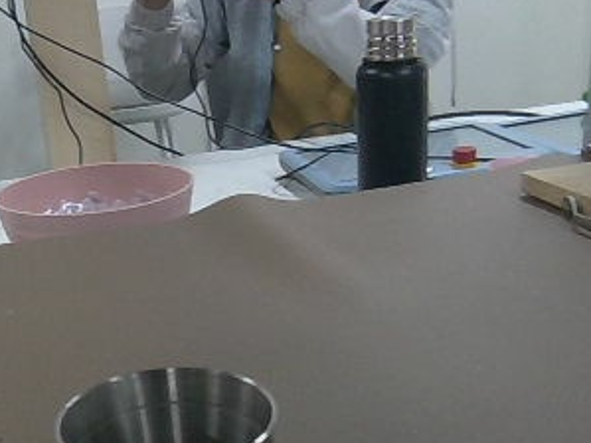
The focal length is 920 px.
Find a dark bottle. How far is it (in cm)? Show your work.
Pixel: (392, 103)
Opposite edges: (356, 102), (427, 102)
Apparent size = 427 − 356 = 71 px
Real size ≈ 6.9 cm
Distance = focal length × real size / apparent size = 920 × 6.9 / 71 = 89.4 cm
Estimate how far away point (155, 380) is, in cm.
21.5
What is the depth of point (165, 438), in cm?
21.4
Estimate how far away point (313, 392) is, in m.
0.45
